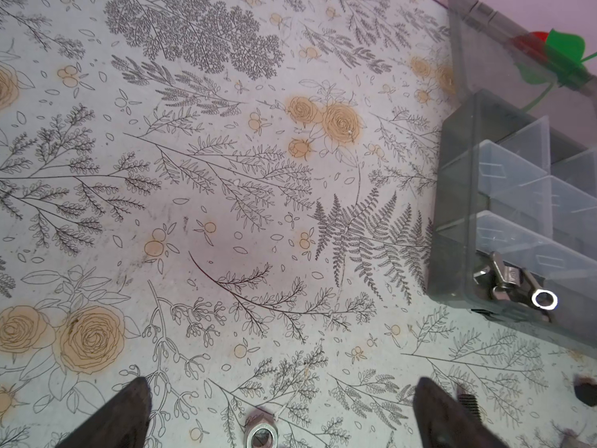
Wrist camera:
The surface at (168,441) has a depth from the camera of 16.5cm.
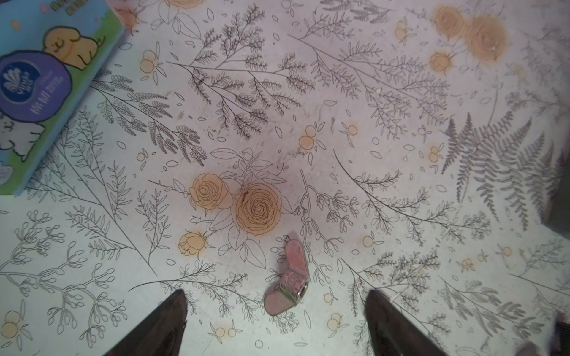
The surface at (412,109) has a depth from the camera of 18.1cm.
